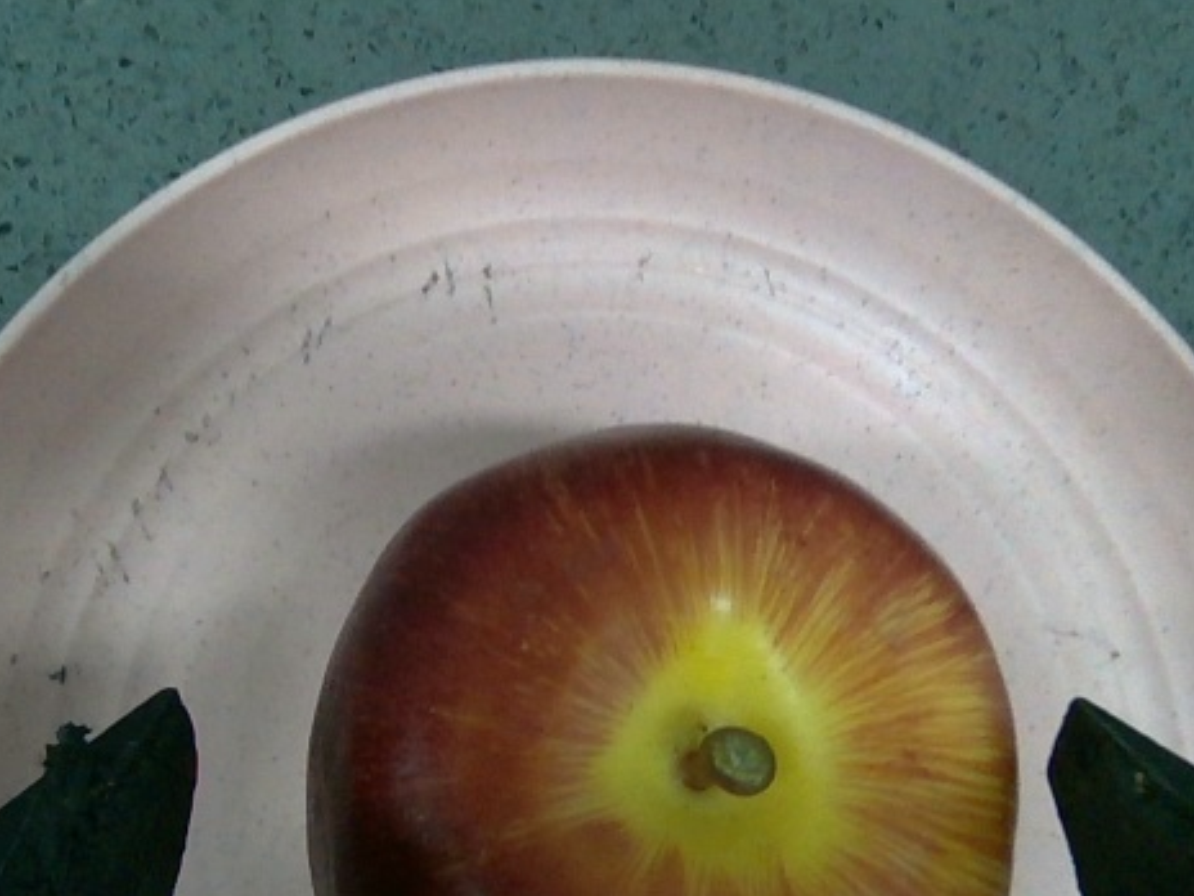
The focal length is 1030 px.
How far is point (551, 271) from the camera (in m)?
0.17
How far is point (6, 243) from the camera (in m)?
0.17
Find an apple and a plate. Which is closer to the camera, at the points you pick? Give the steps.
Apple: at (665, 755), depth ≈ 9.1 cm
Plate: at (459, 271), depth ≈ 16.6 cm
Compare the depths: 9.1 < 16.6
Closer to the camera: apple
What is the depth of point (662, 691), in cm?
9.3
